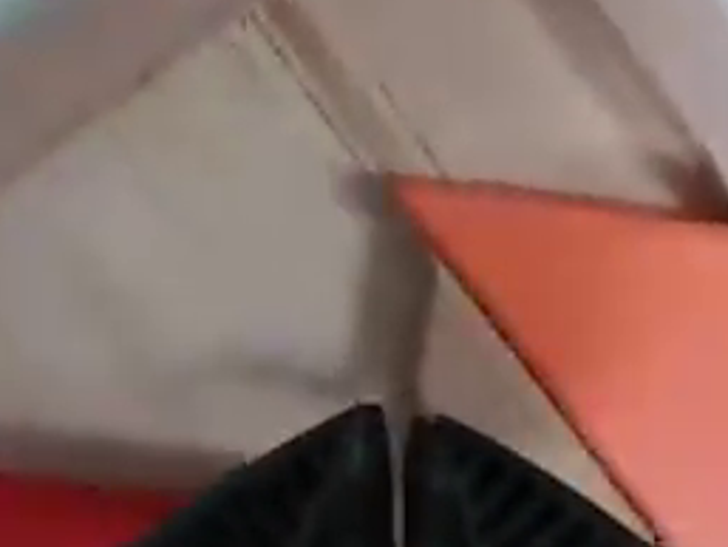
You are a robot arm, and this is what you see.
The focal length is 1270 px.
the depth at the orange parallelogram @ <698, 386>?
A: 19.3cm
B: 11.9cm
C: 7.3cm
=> B
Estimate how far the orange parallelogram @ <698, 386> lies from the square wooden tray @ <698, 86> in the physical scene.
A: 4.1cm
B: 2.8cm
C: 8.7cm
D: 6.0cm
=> B
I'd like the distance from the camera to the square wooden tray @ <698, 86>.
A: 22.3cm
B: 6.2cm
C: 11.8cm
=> C
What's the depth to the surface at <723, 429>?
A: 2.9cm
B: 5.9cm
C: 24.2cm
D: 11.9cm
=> D
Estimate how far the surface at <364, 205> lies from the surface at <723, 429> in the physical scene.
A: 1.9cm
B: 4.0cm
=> B
